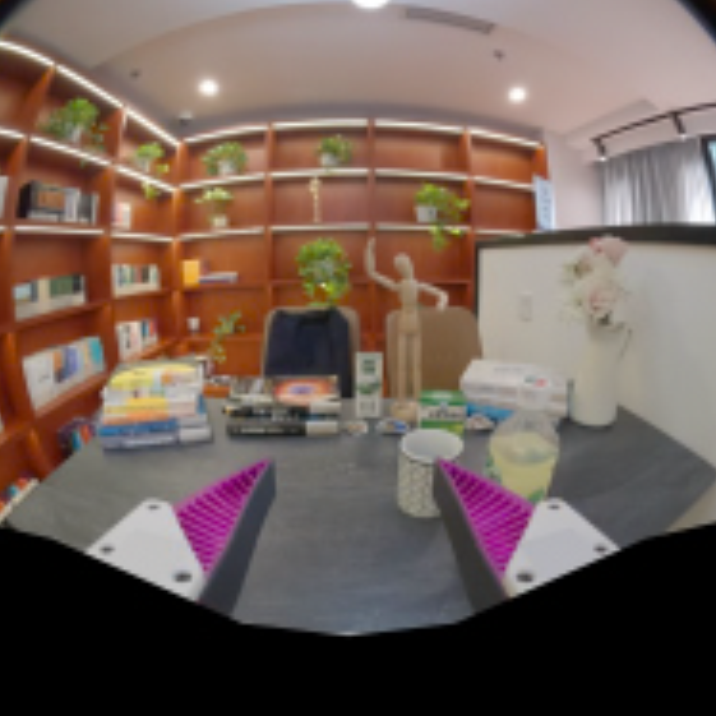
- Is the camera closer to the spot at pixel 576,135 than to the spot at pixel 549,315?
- No.
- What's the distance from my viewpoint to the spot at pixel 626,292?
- ~0.461 metres.
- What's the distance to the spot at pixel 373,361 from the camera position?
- ~0.655 metres.
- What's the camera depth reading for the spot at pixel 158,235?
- ~2.089 metres.
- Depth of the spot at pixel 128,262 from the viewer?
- ~1.974 metres.
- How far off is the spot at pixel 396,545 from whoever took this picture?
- ~0.346 metres.
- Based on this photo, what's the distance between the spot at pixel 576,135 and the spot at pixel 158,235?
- ~3.649 metres.
